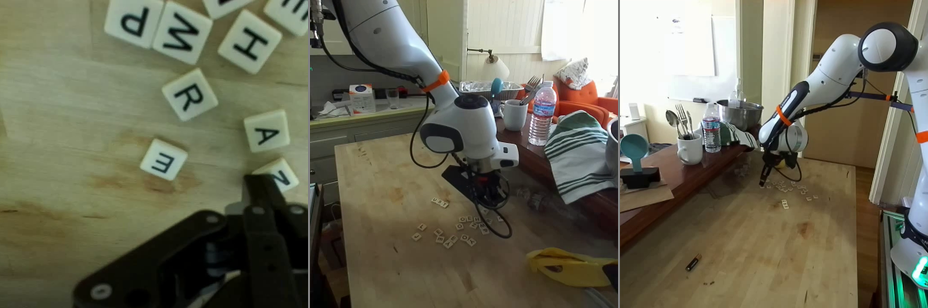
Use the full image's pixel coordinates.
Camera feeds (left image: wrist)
Can I get the width of the tile near x=267, y=130? -> approximately 2 centimetres
